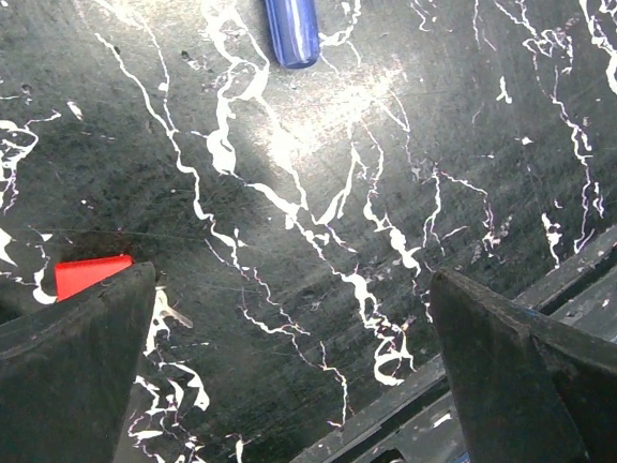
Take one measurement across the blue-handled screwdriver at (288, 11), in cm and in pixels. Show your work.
Actual size: about 1.9 cm
Edges: (268, 15), (313, 8)
Size in the image = sqrt((313 - 268)^2 + (15 - 8)^2) = 46 px
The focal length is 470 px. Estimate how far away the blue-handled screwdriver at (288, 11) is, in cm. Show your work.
Depth = focal length * actual size / size in the image = 470 * 1.9 / 46 = 19.4 cm
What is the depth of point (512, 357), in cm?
9.3
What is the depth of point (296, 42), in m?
0.196
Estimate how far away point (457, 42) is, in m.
0.238
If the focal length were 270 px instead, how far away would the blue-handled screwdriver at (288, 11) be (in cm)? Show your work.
Depth = focal length * actual size / size in the image = 270 * 1.9 / 46 = 11.2 cm
